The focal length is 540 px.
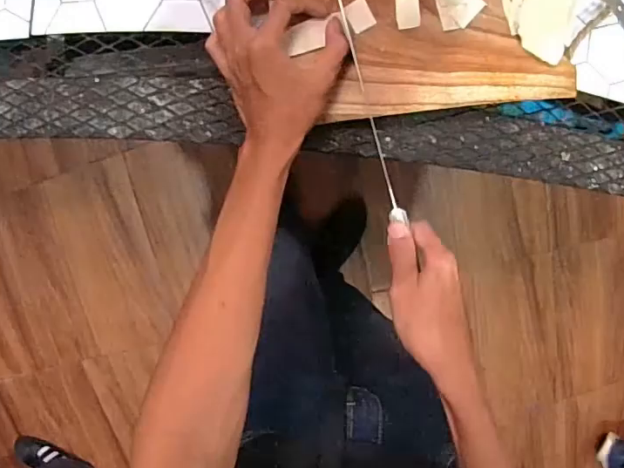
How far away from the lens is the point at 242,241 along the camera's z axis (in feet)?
1.22

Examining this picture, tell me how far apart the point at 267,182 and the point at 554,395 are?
1381mm

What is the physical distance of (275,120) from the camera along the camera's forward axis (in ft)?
1.36

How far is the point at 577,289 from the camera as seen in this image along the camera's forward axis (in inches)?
53.33

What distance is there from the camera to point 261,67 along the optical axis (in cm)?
40.6

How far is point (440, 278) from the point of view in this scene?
1.296ft

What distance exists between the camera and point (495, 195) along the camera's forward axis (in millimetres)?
1266

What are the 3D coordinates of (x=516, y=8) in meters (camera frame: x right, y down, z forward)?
(0.175, -0.203, 0.416)

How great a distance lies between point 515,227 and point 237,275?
1.10 metres

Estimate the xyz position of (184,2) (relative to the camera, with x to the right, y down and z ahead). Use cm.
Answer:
(-11.4, -20.8, 43.7)

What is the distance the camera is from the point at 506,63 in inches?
17.00

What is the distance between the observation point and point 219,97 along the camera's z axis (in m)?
0.47

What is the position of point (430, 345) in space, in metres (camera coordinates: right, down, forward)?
(0.085, 0.079, 0.371)

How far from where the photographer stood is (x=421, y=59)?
1.432 ft
